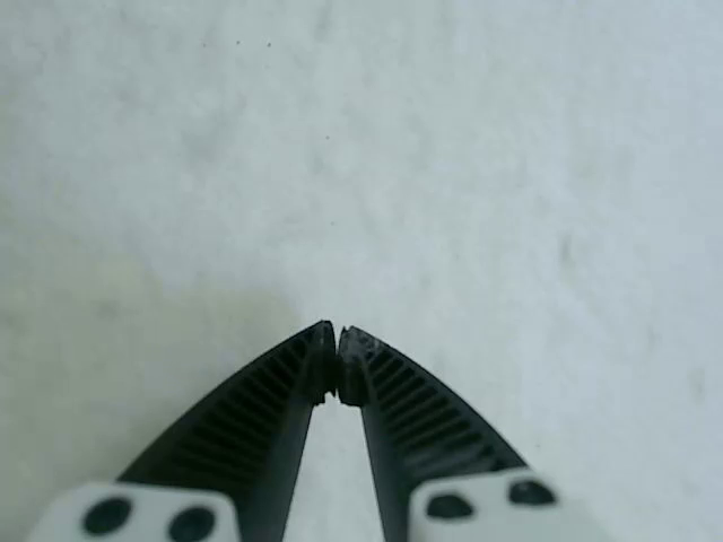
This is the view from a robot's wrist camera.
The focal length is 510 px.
measured depth of pixel <538, 297> ... 19.8 centimeters
pixel <555, 85> depth value ... 21.8 centimeters
extra depth of pixel <328, 125> over pixel <35, 445> ... 4.2 centimeters
pixel <412, 104> depth estimate ... 19.6 centimeters
pixel <267, 303> observed depth ... 16.8 centimeters
lens-to-pixel <430, 47> distance ... 20.3 centimeters
